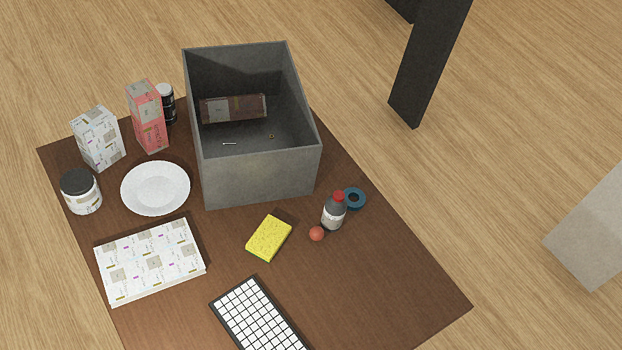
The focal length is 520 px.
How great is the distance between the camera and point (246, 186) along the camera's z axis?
4.427 feet

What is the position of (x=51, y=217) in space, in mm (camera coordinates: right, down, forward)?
(-1093, 179, 2174)

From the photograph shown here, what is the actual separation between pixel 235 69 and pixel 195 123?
32.2 centimetres

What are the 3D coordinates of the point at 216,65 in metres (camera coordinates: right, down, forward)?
(-0.275, -0.319, 1.510)

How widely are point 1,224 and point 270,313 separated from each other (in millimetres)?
1486

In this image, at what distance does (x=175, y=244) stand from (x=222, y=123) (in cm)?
43.8

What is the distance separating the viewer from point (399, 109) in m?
2.733

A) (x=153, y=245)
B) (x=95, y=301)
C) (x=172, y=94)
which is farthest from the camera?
(x=95, y=301)

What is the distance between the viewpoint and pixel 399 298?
4.306 feet

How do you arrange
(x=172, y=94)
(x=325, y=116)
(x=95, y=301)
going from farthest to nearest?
(x=325, y=116) > (x=95, y=301) > (x=172, y=94)

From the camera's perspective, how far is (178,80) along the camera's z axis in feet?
8.929

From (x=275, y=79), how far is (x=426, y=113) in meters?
1.391

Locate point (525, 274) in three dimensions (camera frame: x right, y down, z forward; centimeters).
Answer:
(94.6, 44.0, 228.4)

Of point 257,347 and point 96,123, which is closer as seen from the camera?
point 257,347

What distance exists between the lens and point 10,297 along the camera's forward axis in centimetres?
196.1

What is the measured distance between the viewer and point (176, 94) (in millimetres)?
2663

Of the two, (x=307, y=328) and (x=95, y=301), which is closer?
(x=307, y=328)

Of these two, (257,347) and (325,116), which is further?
(325,116)

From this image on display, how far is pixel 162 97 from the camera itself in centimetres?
144.9

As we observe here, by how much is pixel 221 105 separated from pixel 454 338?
1323mm

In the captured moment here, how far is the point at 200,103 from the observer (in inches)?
58.79

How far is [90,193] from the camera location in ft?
4.241

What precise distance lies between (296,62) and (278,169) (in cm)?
170.6
